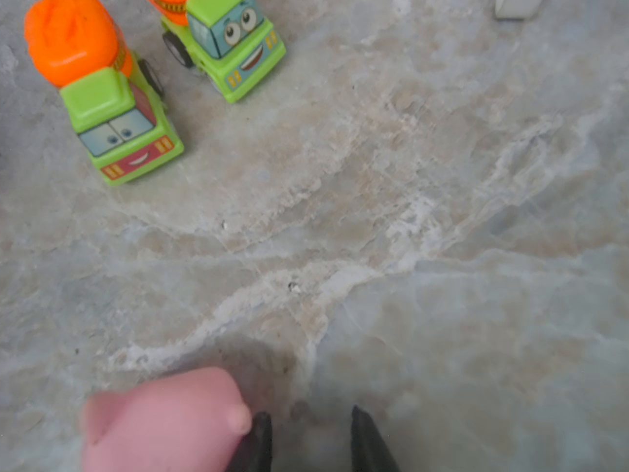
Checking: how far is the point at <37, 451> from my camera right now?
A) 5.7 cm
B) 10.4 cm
B)
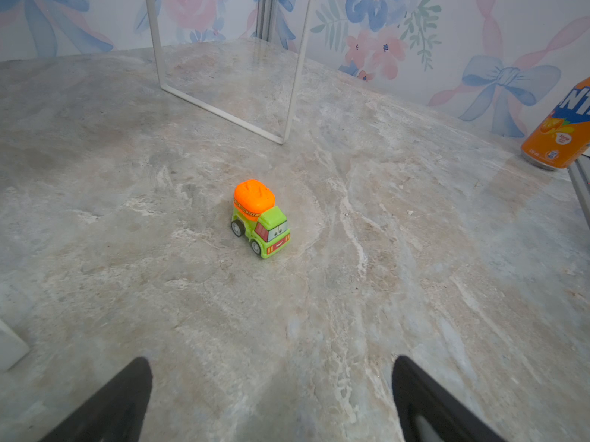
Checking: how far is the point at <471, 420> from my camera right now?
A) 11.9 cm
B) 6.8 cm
B)
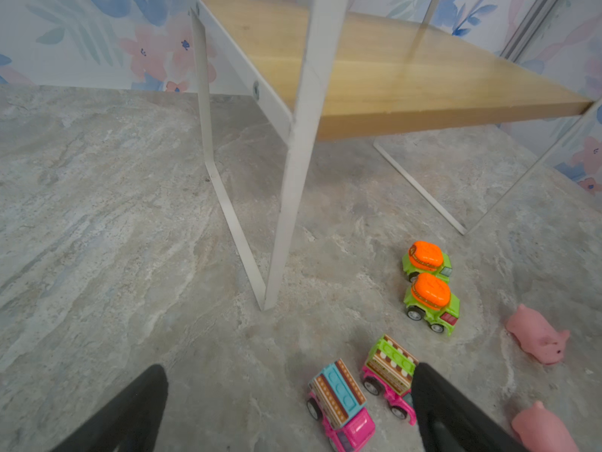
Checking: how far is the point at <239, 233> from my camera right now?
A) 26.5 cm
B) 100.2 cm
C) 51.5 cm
A)
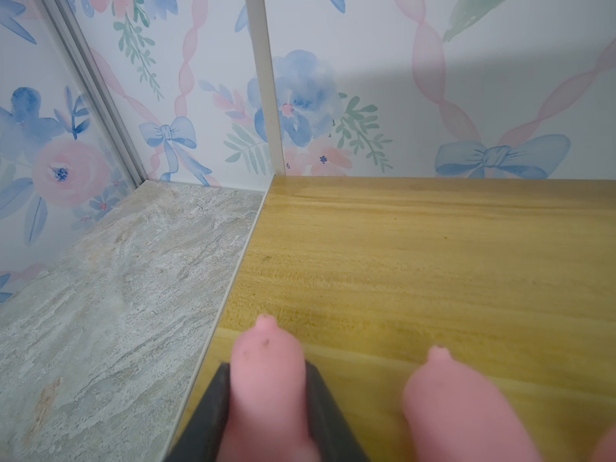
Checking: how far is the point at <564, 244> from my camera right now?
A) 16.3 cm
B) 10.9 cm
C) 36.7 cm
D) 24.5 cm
A)
